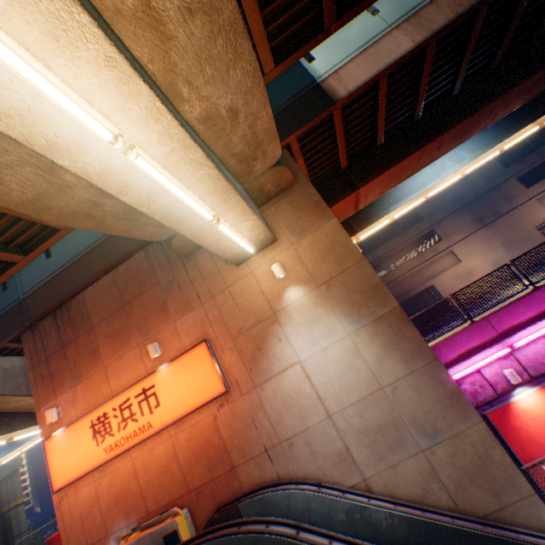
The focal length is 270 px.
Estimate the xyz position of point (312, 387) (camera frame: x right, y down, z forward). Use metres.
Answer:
(1.05, 3.06, 7.23)

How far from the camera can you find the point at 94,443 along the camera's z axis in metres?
8.51

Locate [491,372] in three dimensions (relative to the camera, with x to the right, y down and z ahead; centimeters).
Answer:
(774, 353, 962)

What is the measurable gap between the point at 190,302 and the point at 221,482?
5.08 metres

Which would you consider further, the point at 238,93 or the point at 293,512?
the point at 293,512

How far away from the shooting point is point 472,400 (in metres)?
9.60

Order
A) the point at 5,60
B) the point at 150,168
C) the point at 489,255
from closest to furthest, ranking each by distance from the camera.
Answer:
the point at 5,60 → the point at 150,168 → the point at 489,255

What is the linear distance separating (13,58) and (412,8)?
11.5 m

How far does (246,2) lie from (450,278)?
102 feet

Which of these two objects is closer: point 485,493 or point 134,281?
point 485,493

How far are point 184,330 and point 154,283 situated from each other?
2.04m

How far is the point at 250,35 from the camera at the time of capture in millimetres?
6266

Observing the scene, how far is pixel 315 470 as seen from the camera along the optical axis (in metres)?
6.81

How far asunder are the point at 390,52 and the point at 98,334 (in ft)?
44.5

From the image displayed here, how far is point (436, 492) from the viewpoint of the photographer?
6051 millimetres

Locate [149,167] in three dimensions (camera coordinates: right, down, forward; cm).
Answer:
(-176, -150, 389)

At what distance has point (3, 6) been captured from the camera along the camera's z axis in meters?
2.16

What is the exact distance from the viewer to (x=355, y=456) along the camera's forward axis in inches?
261

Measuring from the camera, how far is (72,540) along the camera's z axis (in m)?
8.25

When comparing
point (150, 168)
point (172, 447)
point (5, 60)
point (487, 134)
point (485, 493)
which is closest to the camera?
point (5, 60)

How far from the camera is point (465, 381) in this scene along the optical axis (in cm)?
977

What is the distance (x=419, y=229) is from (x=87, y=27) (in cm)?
3393

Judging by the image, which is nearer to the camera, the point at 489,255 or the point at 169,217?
the point at 169,217
